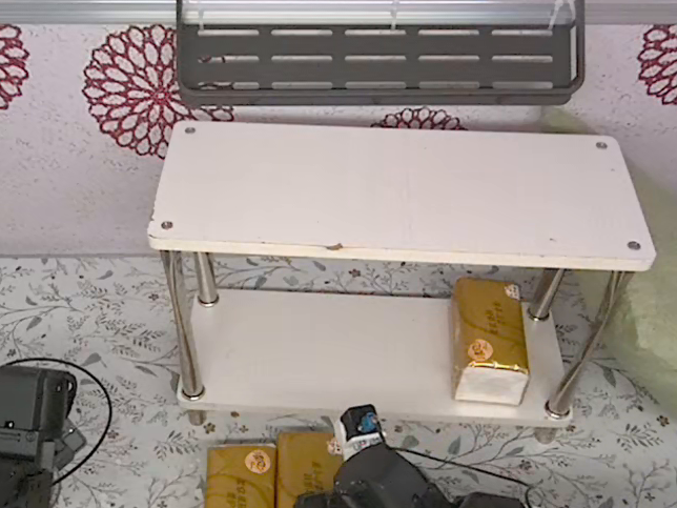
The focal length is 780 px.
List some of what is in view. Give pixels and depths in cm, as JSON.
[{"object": "white two-tier shelf", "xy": [567, 197], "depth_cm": 81.3}]
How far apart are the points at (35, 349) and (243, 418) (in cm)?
32.7
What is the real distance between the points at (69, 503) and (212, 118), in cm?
55.3
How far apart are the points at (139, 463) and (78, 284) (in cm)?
34.3
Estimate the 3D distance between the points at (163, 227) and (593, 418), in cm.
64.4
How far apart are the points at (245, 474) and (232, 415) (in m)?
0.15
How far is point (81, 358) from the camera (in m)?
1.12
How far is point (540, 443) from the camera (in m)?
1.03
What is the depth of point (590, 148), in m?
0.87
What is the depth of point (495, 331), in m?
0.97
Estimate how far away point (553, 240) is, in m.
0.77
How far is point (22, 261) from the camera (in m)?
1.25
